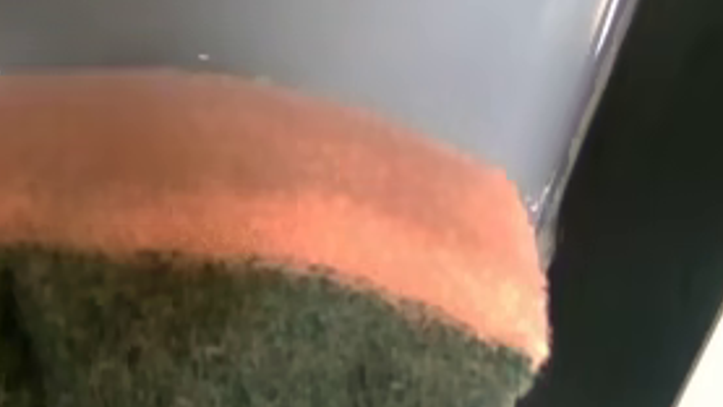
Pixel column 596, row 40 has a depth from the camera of 14.5 cm.
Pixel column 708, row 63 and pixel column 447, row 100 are 3.6 cm apart.
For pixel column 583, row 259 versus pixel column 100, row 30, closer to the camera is pixel column 100, row 30.
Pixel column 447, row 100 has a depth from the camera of 14.4 cm.
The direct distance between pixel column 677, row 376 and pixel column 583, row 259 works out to 2.5 cm.
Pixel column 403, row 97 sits 14.1 cm from the camera.
